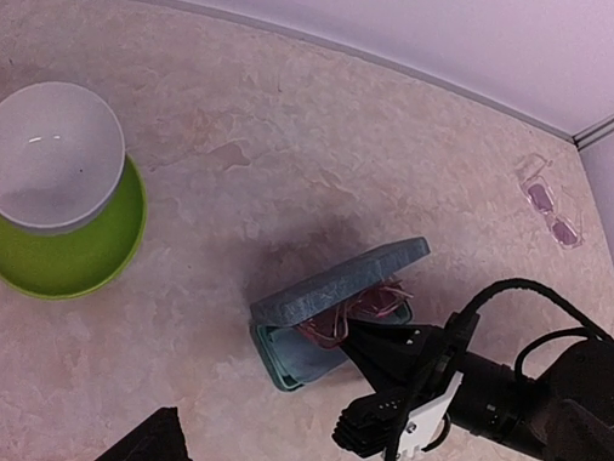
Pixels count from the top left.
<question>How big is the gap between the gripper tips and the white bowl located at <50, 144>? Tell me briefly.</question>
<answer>The distance from the fingertips to the white bowl located at <50, 144> is 0.329 meters.</answer>
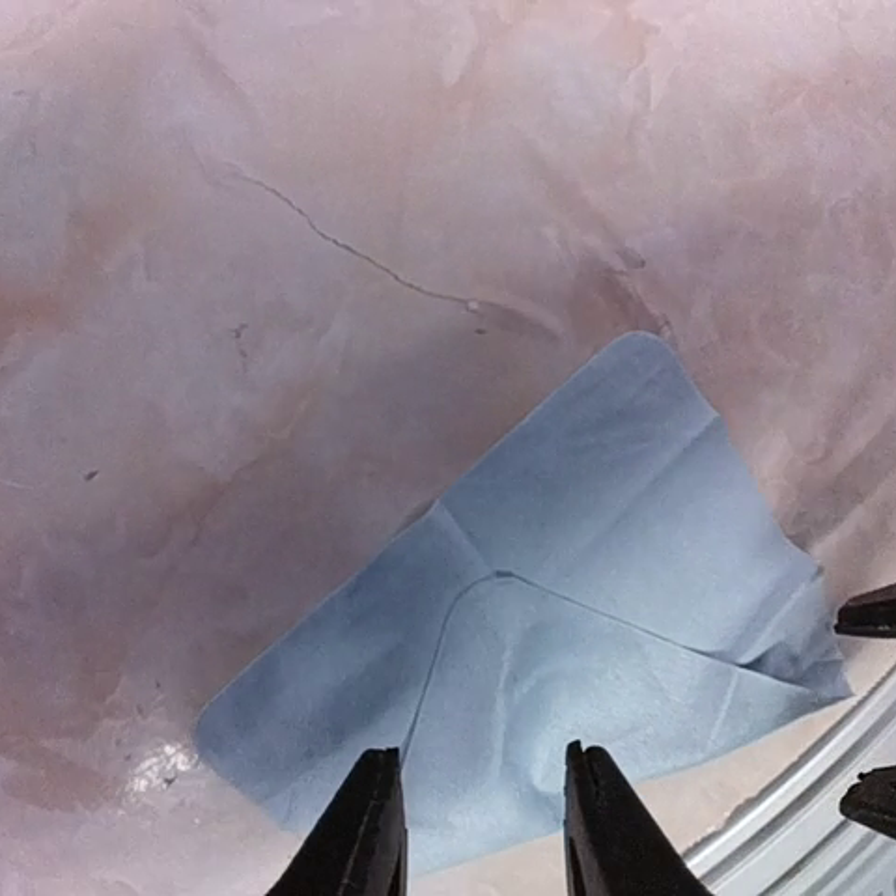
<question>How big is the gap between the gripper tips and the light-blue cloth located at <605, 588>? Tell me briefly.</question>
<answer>The distance from the fingertips to the light-blue cloth located at <605, 588> is 0.059 meters.</answer>
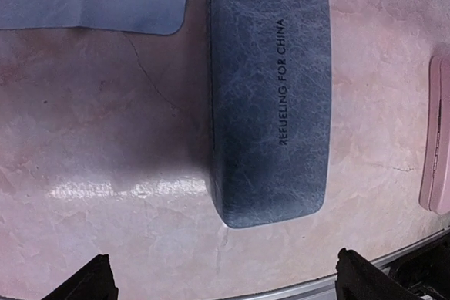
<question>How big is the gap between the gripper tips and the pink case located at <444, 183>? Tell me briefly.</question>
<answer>The distance from the fingertips to the pink case located at <444, 183> is 0.243 meters.</answer>
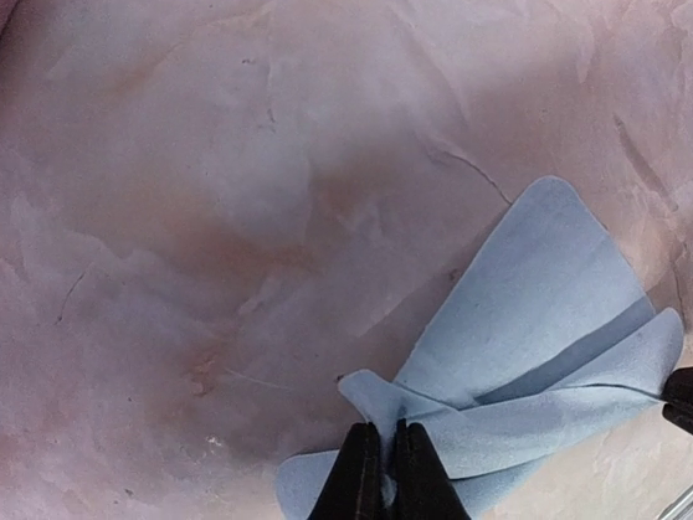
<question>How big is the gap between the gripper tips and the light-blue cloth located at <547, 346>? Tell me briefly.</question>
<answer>The distance from the fingertips to the light-blue cloth located at <547, 346> is 0.055 meters.</answer>
